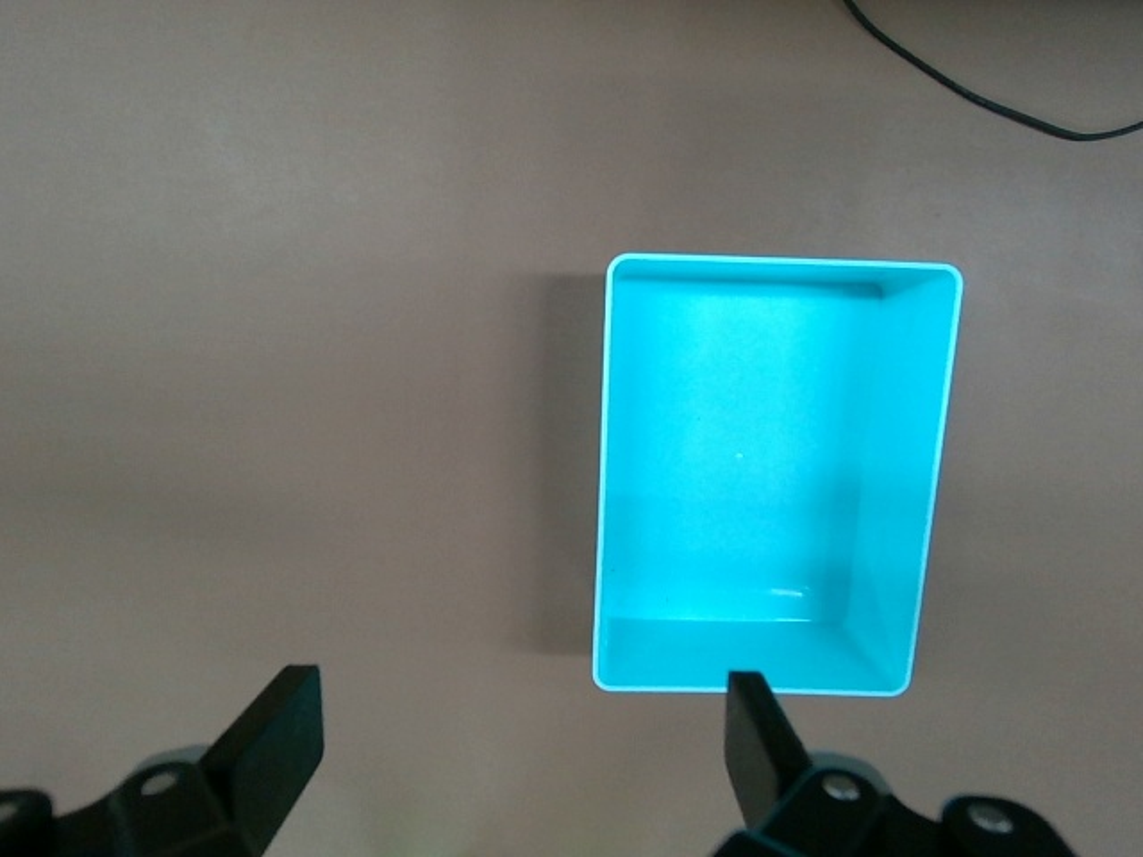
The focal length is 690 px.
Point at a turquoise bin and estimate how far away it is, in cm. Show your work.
Position in the image: (775, 388)
Edge pixels: (601, 470), (937, 482)
Apparent span = sqrt((937 - 601)**2 + (482 - 470)**2) = 336 px
Physical span ~ 25.2 cm
Distance = focal length * physical span / apparent span = 690 * 25.2 / 336 = 51.8 cm
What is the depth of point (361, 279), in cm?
55.4
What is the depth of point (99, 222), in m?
0.544
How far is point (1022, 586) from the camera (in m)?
0.605
